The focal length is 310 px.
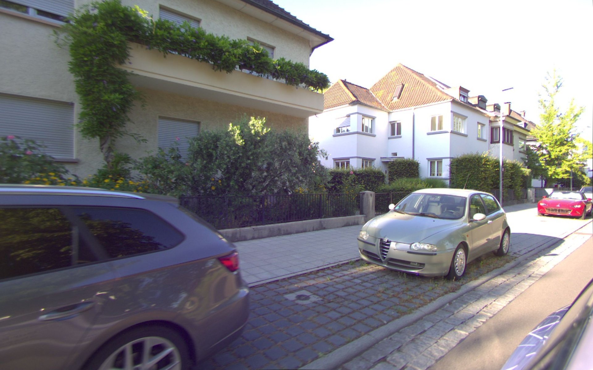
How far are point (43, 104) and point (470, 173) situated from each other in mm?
19015

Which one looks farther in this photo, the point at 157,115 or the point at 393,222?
the point at 157,115

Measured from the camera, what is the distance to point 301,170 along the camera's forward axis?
883 cm

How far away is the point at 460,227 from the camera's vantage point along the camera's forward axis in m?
4.97

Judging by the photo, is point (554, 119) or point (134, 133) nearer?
point (134, 133)

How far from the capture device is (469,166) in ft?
57.4

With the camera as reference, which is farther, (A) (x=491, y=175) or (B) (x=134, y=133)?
(A) (x=491, y=175)

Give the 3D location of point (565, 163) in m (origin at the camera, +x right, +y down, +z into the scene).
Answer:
(27.22, -1.76, 30.55)

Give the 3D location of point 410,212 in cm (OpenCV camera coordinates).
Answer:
(226, 58, 592)

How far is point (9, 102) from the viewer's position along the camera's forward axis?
22.3 feet

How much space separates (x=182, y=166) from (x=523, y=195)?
83.0 ft

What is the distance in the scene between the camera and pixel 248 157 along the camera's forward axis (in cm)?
777

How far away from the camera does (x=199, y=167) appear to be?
7.34 meters

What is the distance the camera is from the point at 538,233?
9.42m

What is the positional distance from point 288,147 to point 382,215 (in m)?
4.35

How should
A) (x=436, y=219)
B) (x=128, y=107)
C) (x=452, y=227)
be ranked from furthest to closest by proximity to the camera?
(x=128, y=107)
(x=436, y=219)
(x=452, y=227)

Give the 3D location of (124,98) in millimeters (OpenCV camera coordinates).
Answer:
(-3961, -1885, 7224)

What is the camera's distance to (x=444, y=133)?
2127 centimetres

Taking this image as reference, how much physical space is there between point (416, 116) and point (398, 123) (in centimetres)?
429

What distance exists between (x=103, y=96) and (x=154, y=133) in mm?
2086

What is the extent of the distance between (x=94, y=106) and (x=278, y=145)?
4796mm

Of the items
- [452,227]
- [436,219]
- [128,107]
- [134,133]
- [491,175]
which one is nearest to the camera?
[452,227]

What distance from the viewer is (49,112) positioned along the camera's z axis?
23.8 feet
